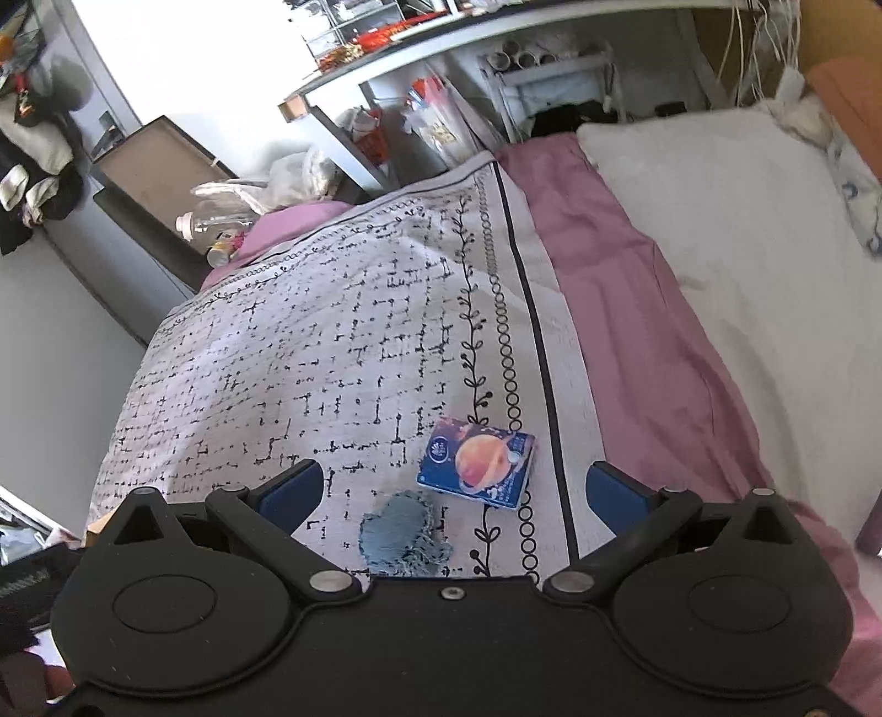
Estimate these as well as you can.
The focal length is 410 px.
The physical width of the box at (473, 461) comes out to 5.1 cm.
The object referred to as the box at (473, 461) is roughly 7.1 cm long.
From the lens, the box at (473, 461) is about 26.8 cm away.
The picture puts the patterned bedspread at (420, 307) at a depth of 41.6 cm.
